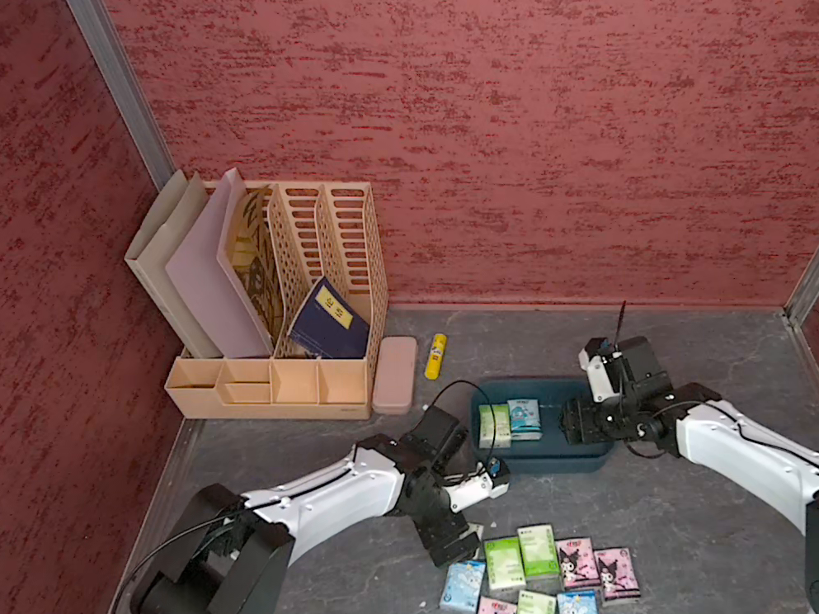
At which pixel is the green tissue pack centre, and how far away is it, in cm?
(538, 544), 88.6 cm
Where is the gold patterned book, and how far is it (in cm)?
(255, 258), 103.1 cm
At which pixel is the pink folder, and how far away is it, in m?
(223, 314), 0.988 m
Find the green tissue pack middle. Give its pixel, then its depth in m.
(505, 566), 0.868 m
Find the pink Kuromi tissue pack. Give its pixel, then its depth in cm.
(579, 569), 86.8 cm
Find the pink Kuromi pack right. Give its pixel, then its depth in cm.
(616, 568), 86.8 cm
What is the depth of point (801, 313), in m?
1.255
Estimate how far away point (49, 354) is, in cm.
76.9
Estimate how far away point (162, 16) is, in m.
0.840
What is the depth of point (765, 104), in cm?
93.3
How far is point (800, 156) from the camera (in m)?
1.008
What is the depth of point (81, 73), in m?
0.831
